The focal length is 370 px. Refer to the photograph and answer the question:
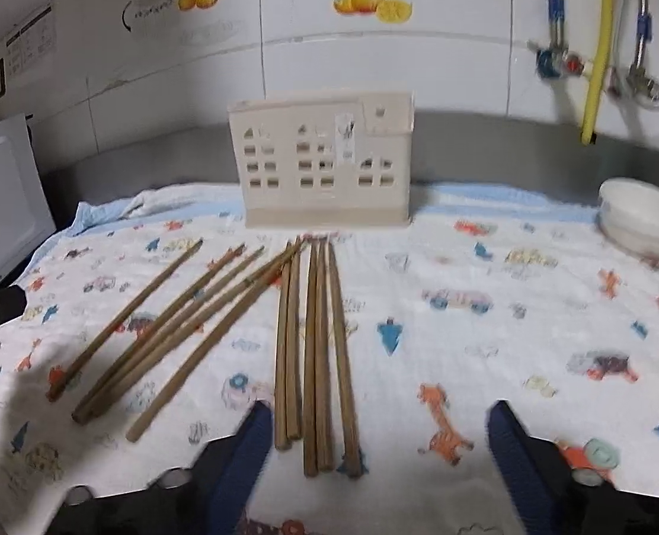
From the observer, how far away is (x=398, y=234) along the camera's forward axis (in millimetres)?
373

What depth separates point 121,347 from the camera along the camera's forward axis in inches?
10.38

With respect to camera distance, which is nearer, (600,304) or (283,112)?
(600,304)

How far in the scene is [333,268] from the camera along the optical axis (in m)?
0.318

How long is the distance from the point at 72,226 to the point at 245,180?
405 mm

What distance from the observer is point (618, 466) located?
129 mm

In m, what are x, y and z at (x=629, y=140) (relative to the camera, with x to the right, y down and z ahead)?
(0.429, -0.209, 0.381)

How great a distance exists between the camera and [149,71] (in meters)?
0.458

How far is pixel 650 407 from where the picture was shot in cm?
15.3

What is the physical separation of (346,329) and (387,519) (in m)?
0.138

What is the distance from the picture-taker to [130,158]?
507 mm

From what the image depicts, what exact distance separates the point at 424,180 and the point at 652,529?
1.568 feet

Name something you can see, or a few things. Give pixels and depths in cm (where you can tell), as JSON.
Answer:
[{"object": "holder", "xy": [326, 171], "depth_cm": 36.8}, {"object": "white bowl", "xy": [646, 218]}, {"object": "chopsticks", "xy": [320, 349], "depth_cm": 23.5}, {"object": "yellow hose", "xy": [604, 29]}]

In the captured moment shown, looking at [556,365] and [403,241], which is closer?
[556,365]

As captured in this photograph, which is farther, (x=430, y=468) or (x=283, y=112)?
(x=283, y=112)

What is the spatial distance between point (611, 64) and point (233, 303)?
0.572 meters

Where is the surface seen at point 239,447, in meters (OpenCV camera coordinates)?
(-0.024, 0.045, 0.083)

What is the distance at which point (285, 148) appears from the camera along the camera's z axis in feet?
1.189
